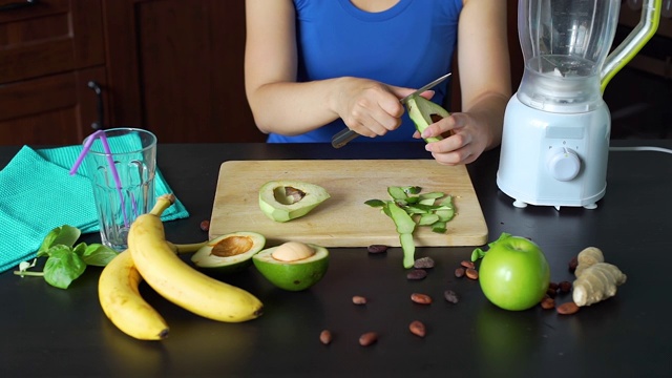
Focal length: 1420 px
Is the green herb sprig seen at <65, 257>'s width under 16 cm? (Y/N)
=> Y.
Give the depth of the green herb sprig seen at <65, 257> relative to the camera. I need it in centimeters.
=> Close to 165.4 cm.
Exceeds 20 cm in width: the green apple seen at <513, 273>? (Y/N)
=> N.
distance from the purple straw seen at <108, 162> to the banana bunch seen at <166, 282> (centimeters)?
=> approx 20.4 cm
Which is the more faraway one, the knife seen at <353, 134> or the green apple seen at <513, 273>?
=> The knife sits farther back.
